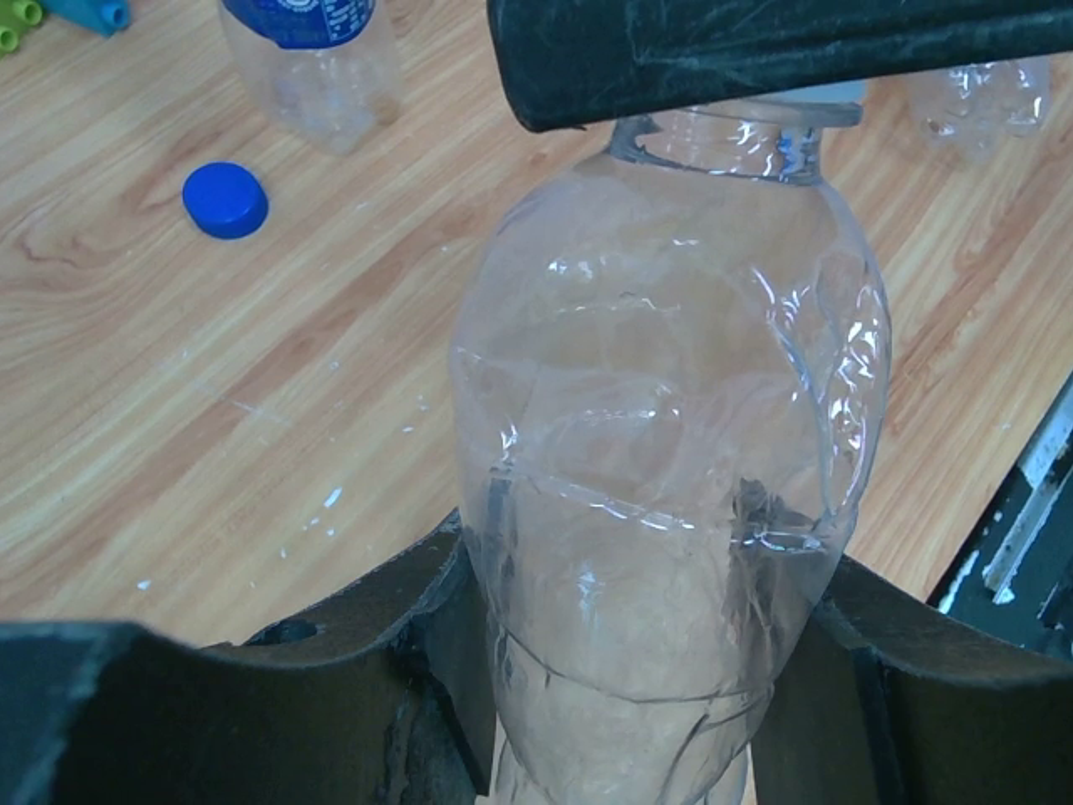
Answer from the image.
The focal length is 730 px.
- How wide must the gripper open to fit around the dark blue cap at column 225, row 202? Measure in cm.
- Somewhere near 3.0 centimetres.
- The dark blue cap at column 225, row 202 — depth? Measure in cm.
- Depth: 29.2 centimetres.
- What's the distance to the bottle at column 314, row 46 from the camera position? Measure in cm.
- It's 25.7 centimetres away.
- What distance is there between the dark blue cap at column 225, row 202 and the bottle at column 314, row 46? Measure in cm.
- Around 7.7 centimetres.
